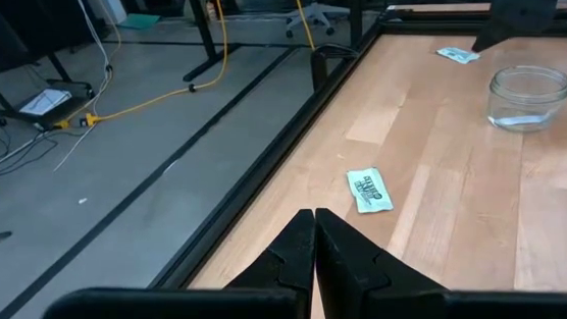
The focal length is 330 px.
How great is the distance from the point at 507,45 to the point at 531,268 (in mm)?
429

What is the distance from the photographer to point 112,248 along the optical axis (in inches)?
60.28

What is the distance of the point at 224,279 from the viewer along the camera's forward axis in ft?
0.93

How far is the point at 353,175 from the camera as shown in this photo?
0.36m

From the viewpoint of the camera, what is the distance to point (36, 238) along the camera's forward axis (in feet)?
5.50

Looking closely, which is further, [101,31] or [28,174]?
[101,31]

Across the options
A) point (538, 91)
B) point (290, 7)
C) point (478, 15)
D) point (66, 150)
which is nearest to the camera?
point (538, 91)

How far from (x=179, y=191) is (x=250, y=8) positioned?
275.3 cm

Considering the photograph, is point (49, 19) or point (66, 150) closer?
point (66, 150)

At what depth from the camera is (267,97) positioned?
2.43m

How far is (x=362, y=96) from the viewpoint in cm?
48.8

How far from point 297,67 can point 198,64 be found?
1.04 m

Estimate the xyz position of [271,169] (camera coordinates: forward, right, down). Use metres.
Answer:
(0.381, -0.014, 0.012)

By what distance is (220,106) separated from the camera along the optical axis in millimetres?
2437

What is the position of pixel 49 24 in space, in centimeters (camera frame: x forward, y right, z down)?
(341.6, -242.0, -139.0)

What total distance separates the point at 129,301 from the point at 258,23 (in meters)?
4.03

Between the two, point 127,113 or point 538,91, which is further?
point 127,113

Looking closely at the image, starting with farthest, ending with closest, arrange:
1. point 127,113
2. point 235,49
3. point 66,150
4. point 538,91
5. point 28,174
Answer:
point 235,49
point 127,113
point 66,150
point 28,174
point 538,91

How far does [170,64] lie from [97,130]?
44.10 inches

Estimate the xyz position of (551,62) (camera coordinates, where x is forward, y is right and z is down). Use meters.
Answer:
(0.471, 0.382, -0.138)

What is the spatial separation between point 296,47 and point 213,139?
1.44 meters

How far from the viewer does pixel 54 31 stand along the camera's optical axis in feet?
11.78

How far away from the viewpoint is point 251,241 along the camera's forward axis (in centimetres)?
31.2
